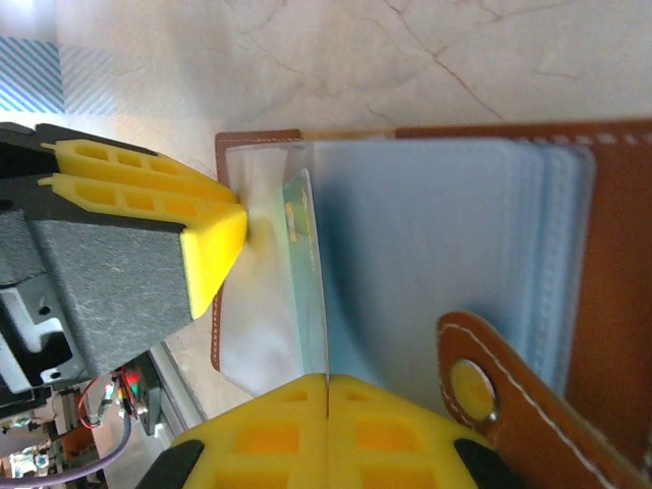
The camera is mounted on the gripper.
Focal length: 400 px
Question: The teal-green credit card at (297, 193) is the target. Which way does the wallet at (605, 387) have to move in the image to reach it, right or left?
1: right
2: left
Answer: 2: left

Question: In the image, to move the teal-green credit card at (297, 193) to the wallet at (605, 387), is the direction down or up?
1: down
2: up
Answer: 1: down

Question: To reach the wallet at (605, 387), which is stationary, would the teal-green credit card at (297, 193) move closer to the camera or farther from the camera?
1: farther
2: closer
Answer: 2: closer

